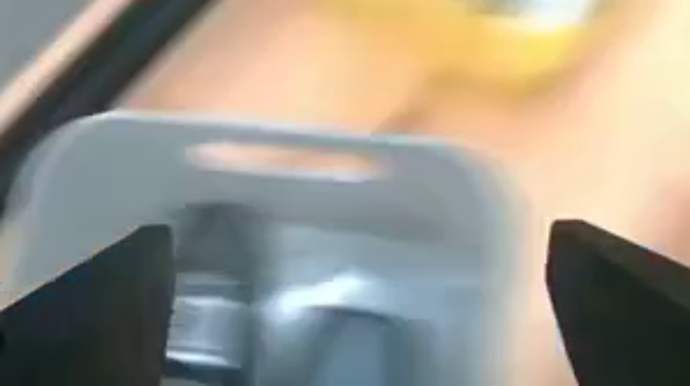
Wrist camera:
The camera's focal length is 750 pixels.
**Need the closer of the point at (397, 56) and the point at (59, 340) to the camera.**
The point at (59, 340).

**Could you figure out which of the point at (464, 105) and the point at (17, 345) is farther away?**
The point at (464, 105).

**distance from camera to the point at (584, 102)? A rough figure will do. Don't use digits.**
Twenty-nine centimetres.

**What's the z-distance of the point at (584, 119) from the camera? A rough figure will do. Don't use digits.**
Twenty-nine centimetres.

